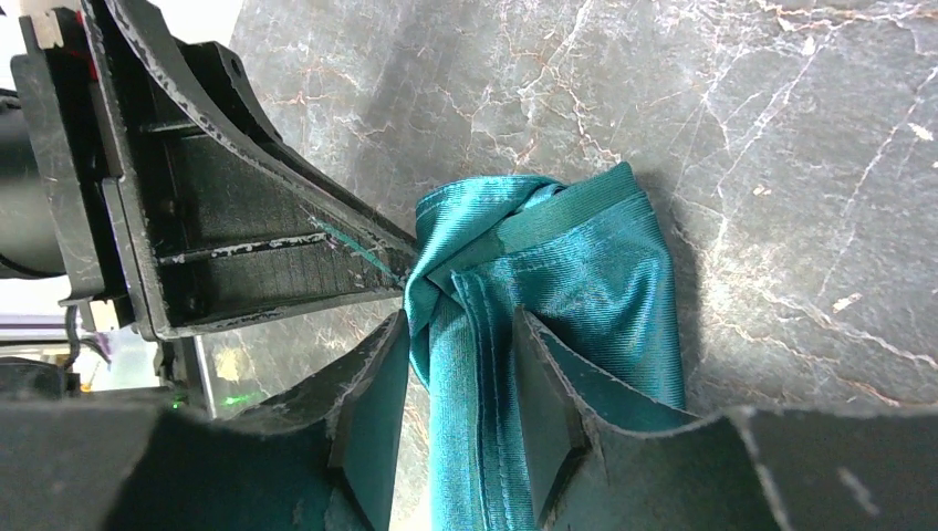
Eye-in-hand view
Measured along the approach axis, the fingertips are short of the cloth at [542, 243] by 1.1 centimeters.
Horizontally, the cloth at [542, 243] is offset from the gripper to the right.
